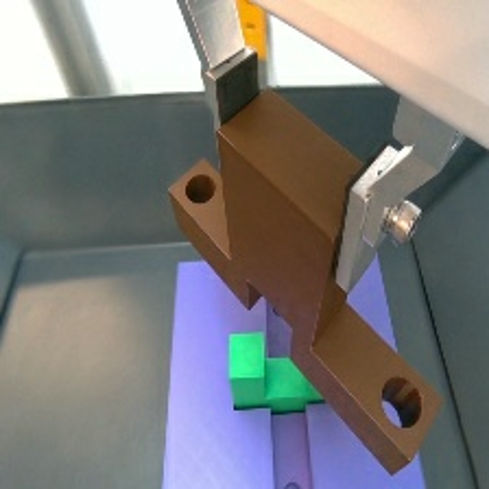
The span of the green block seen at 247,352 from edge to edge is 27 mm.
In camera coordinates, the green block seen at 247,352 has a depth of 289 mm.
